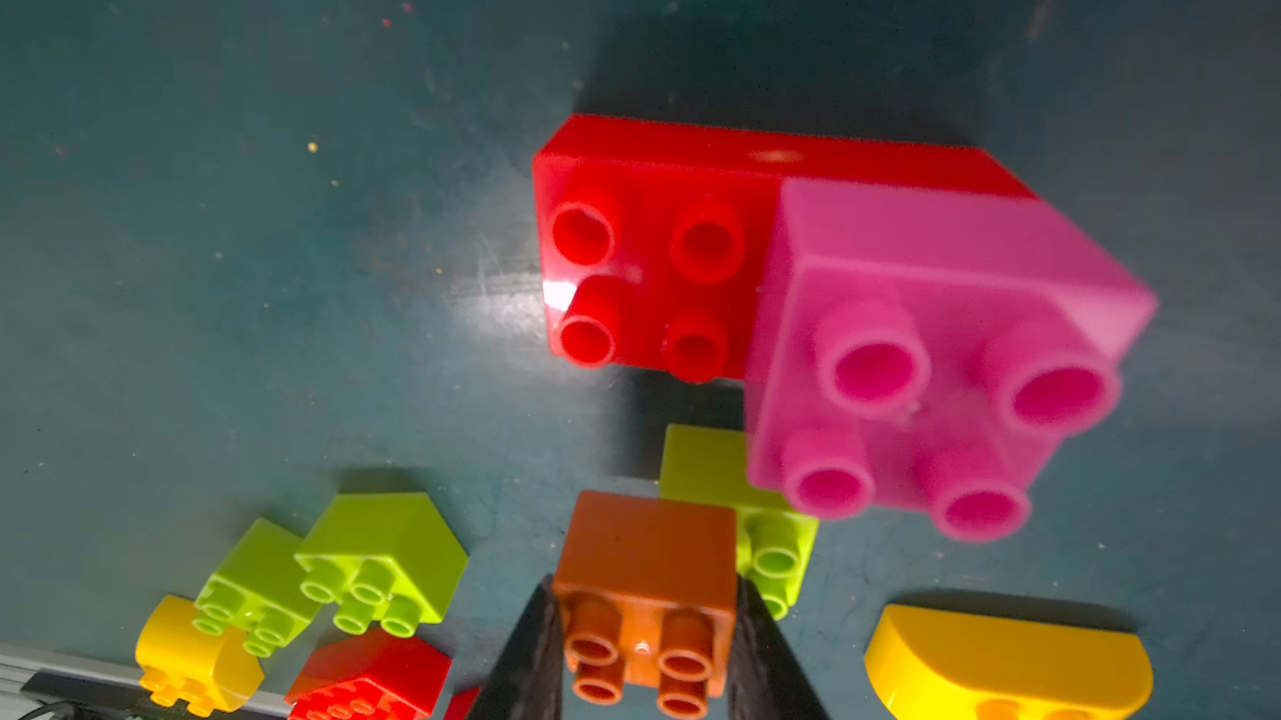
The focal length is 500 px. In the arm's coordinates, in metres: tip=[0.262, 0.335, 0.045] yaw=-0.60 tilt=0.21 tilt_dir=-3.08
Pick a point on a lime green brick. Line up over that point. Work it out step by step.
Lime green brick: at (703, 465)
Going straight down, the gripper lands at: (630, 614)
Offset right in the picture: about 0.011 m
Offset up in the picture: about 0.017 m
Picture right, in the arm's axes = (cos(yaw), sin(yaw)) = (cos(-0.60), sin(-0.60)) = (0.825, -0.565)
Picture up, in the arm's axes = (-sin(yaw), cos(yaw)) = (0.565, 0.825)
Move = offset right * picture right + offset up * picture up = 0.011 * (0.825, -0.565) + 0.017 * (0.565, 0.825) = (0.019, 0.008) m
Target = tip + move = (0.262, 0.335) + (0.019, 0.008) = (0.281, 0.343) m
Distance to move = sqrt(0.019^2 + 0.008^2) = 0.021 m
Lined up before moving (within 0.02 m)? 0.021 >= 0.02, so no
